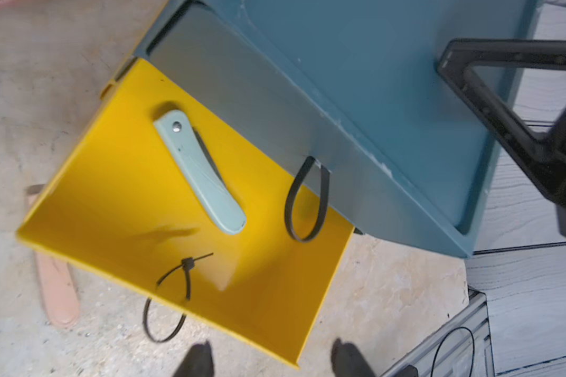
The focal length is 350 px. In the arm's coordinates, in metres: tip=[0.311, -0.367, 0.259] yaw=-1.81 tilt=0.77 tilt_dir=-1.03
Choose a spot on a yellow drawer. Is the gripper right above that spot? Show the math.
Yellow drawer: at (96, 217)
Spot straight below the gripper: (119, 243)
Offset right in the picture ≈ -0.015 m
Offset up in the picture ≈ 0.018 m
Picture right, in the arm's axes = (cos(yaw), sin(yaw)) = (cos(-1.81), sin(-1.81)) = (-0.237, -0.972)
Picture up, in the arm's axes = (-sin(yaw), cos(yaw)) = (0.972, -0.237)
Move = offset right × picture right + offset up × picture up = -0.015 × (-0.237, -0.972) + 0.018 × (0.972, -0.237) = (0.021, 0.010) m
Goal = tip + move = (0.311, -0.367) + (0.021, 0.010) = (0.332, -0.357) m
Distance to move = √(0.021² + 0.010²) = 0.023 m
Lined up (within 0.02 m)? 0.023 ≥ 0.02, so no
